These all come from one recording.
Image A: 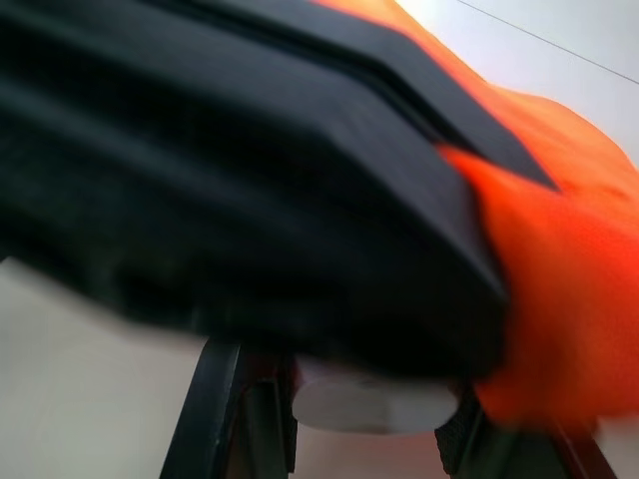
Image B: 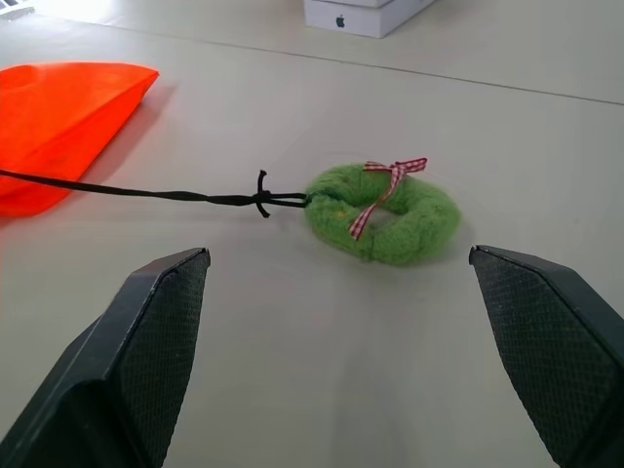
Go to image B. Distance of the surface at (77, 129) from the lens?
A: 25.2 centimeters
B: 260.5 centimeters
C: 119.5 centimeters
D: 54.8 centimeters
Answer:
A
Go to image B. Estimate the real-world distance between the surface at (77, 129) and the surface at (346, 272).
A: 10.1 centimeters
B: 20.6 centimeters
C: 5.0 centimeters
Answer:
B
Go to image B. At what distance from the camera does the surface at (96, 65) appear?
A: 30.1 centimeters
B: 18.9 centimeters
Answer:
A
